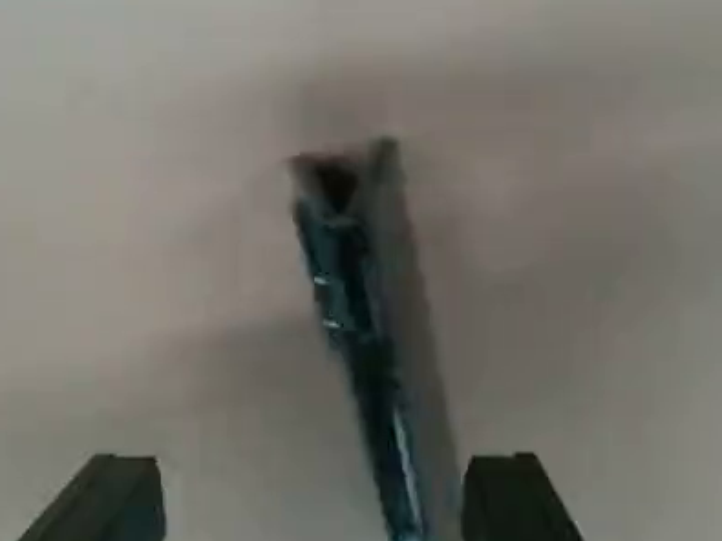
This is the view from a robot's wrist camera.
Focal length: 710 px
**Question:** Distance from camera: which is greater, the spot at (496, 271) or the spot at (578, 476)?
**Answer:** When the spot at (496, 271) and the spot at (578, 476) are compared by camera distance, the farther is the spot at (578, 476).

**Question:** Tell me the distance between the camera and the spot at (468, 48). I need it in m. Round it.
**Answer:** In camera coordinates, the spot at (468, 48) has a depth of 0.22 m.

**Question:** hey which is further back, the spot at (527, 273) or the spot at (233, 4)
**Answer:** Of the spot at (527, 273) and the spot at (233, 4), the more distant from the viewpoint is the spot at (527, 273).

